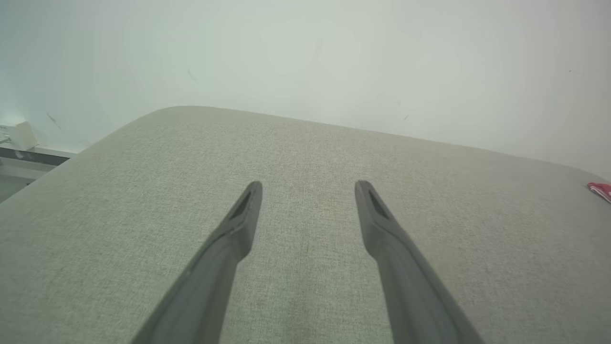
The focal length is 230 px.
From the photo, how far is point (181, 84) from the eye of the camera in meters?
0.608

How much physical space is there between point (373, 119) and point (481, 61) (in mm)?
293

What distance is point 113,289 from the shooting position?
0.551 ft

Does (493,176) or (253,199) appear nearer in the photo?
(253,199)

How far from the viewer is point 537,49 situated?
1.753 feet

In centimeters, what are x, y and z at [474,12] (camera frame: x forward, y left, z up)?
(50.6, -38.7, 39.4)

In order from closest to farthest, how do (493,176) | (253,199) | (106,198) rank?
(253,199) → (106,198) → (493,176)

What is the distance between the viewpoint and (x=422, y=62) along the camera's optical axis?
56.9 centimetres

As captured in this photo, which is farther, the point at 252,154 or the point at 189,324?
the point at 252,154

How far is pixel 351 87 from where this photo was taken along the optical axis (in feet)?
1.993

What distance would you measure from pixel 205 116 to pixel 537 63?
80.7 centimetres

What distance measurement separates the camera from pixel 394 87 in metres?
0.603

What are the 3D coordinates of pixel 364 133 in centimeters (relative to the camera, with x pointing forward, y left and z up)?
(46.2, -11.5, 9.9)

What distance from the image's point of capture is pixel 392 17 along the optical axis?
523 millimetres

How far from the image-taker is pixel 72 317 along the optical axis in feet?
0.493

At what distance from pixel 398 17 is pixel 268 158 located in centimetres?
48.6

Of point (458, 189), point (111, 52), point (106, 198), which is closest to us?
point (106, 198)

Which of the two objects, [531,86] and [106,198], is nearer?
[106,198]

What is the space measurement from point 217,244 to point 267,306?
0.417 feet

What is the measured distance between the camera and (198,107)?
1.651 ft

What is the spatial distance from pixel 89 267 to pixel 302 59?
0.576 metres

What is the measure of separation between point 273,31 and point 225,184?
1.515 ft

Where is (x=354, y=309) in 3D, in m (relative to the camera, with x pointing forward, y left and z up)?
(0.181, -0.038, -0.101)
